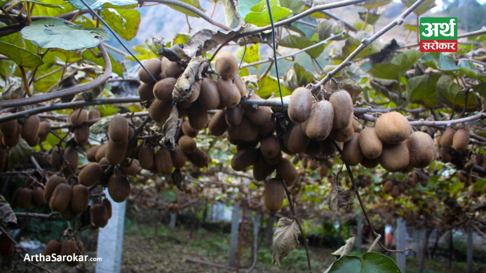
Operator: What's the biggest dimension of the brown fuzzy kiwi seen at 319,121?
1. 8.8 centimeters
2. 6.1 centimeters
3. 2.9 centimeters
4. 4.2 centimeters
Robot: 2
